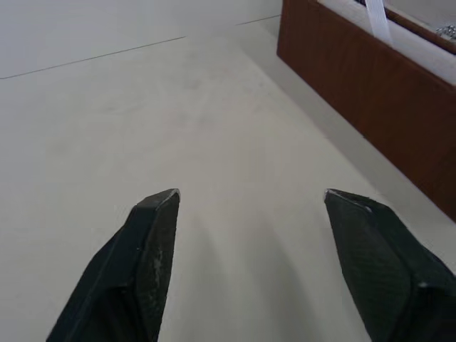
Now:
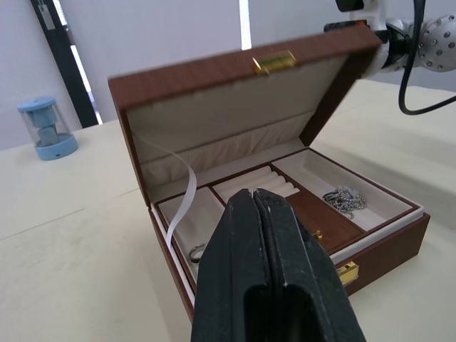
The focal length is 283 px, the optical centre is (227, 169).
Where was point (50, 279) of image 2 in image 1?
[173, 141]
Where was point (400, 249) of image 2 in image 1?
out of view
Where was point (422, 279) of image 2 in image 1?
out of view
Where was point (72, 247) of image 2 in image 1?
[191, 96]
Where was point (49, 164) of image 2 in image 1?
out of view
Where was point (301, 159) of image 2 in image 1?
out of view
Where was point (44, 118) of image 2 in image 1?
out of view
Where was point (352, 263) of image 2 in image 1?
out of view
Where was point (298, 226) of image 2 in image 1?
on the gripper
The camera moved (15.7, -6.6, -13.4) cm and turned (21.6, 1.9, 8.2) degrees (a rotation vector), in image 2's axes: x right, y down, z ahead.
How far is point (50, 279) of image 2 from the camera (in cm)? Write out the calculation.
Match in image 1: (173, 141)
Lens distortion: small
With the camera's turn undone = (173, 141) rotated by (-21.6, -1.9, -8.2) degrees = (165, 259)
Disparity in x = 165 − 50 = 115 px
Pixels from centre = 165 − 227 = -62 px
Depth = (focal length × move right − pixels from centre × move ahead) ÷ disparity = (283 × 15.7 − (-62) × (-13.4)) ÷ 115 = (4443.1 − 830.8) ÷ 115 = 3612.3 ÷ 115 = 31.4 cm
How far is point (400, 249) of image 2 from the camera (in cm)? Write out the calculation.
Match in image 1: out of view, so can't triangulate
Depth by eye ≈ 24.7 cm
